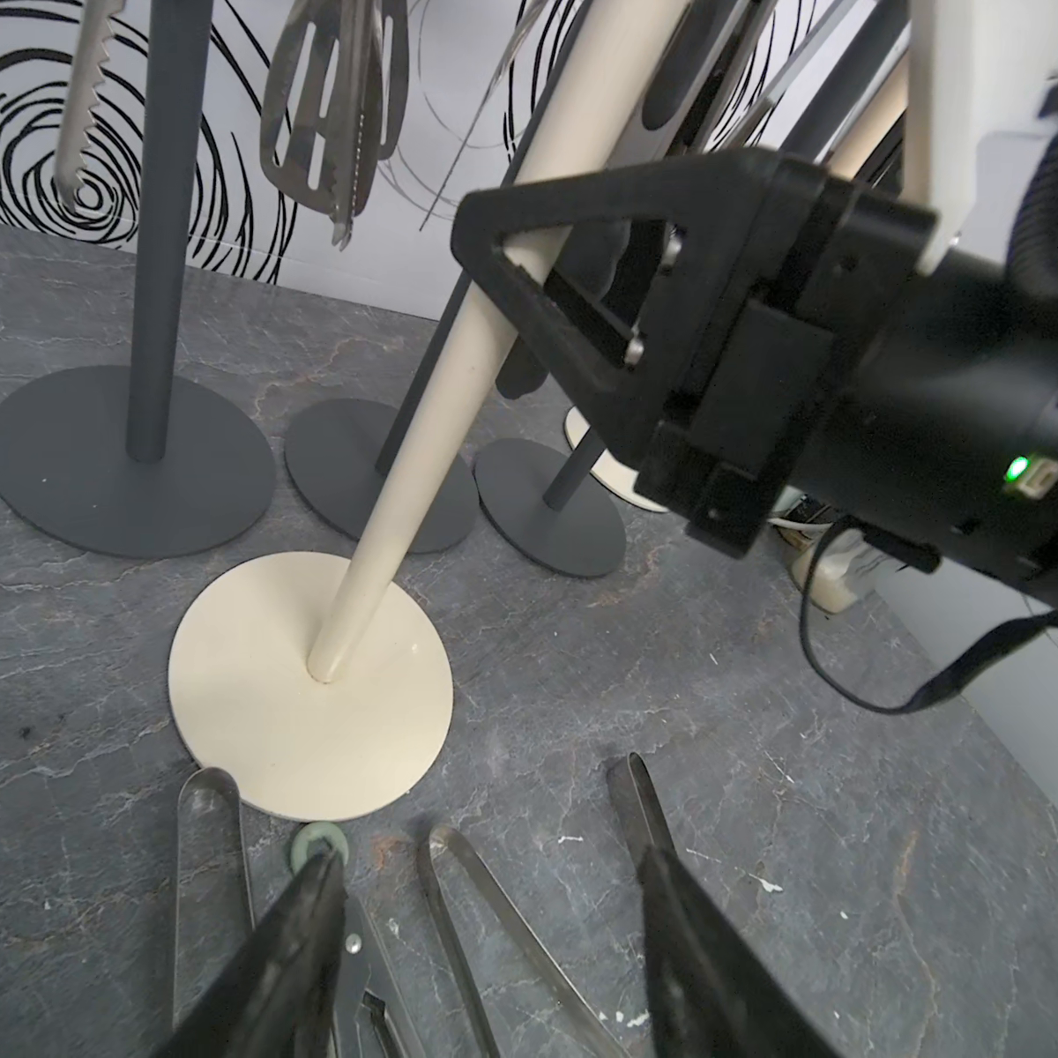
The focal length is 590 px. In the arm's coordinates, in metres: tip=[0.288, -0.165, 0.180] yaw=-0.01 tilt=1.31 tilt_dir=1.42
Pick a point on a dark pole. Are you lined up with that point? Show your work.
Dark pole: pixel (178, 34)
Where the gripper would land, going straight down: (257, 1042)
Gap right in the image ≈ -0.129 m
Gap up in the image ≈ 0.226 m
Image right, in the arm's axes = (cos(yaw), sin(yaw)) = (cos(-0.01), sin(-0.01)) = (1.000, -0.010)
Image up, in the arm's axes = (-sin(yaw), cos(yaw)) = (0.010, 1.000)
Move = gap right · image right + gap up · image up = -0.129 · (1.000, -0.010) + 0.226 · (0.010, 1.000) = (-0.127, 0.227) m
Goal = tip + move = (0.288, -0.165) + (-0.127, 0.227) = (0.161, 0.062) m
Length of the move = √((-0.127)² + 0.227²) = 0.260 m
Lined up (within 0.02 m)? 0.260 ≥ 0.02, so no
